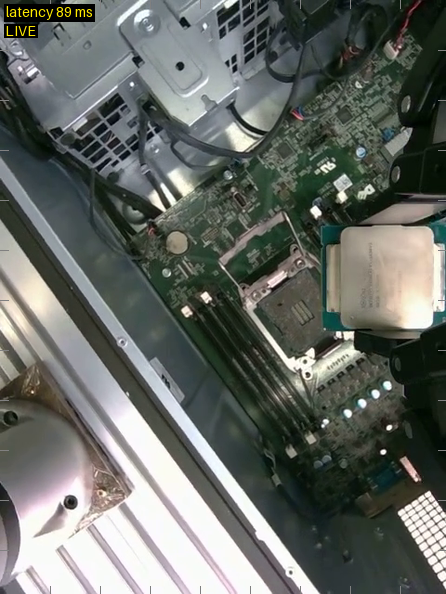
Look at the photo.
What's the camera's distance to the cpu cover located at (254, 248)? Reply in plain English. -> Around 32.2 centimeters.
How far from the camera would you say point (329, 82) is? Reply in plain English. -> The camera is 32.5 centimeters from point (329, 82).
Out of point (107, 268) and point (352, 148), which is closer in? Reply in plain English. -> The closer one is point (107, 268).
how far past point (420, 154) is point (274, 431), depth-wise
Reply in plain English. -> by 22.4 centimeters
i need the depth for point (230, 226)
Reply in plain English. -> 32.3 centimeters from the camera.
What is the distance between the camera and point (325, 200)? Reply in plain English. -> That's 29.8 centimeters.
